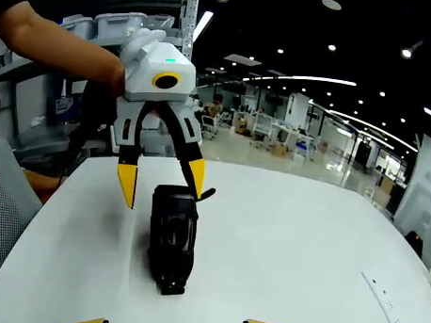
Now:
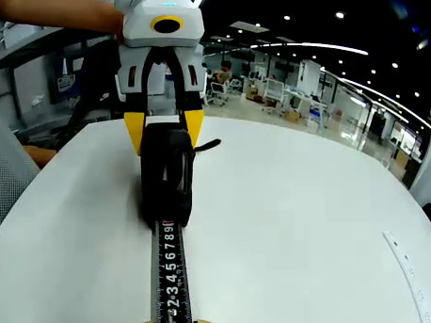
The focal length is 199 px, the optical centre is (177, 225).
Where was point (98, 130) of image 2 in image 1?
[95, 166]
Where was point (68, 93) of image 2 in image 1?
[64, 117]
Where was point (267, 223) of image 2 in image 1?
[257, 274]
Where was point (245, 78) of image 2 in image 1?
[235, 111]
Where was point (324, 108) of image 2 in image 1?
[310, 141]
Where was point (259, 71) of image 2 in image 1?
[249, 104]
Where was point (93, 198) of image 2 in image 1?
[98, 245]
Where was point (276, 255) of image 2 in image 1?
[264, 303]
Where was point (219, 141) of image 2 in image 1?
[214, 190]
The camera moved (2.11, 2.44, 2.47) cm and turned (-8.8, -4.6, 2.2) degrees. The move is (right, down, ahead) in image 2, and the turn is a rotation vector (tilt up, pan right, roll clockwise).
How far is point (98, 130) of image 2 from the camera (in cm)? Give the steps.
Same point in image 1: (95, 166)
Lens distortion: too large to triangulate
Estimated depth ~ 42.4 cm
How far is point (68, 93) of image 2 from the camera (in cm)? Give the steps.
Same point in image 1: (64, 117)
Lens distortion: too large to triangulate
Estimated depth ~ 162.9 cm
